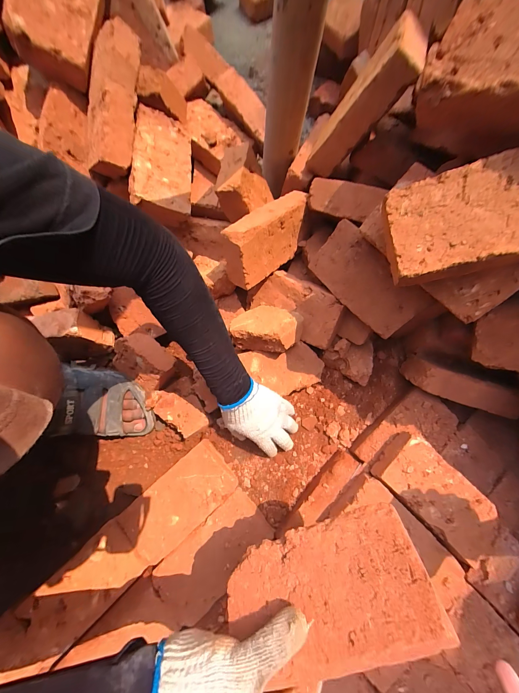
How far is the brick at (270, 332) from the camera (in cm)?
49.7
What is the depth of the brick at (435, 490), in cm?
46.6
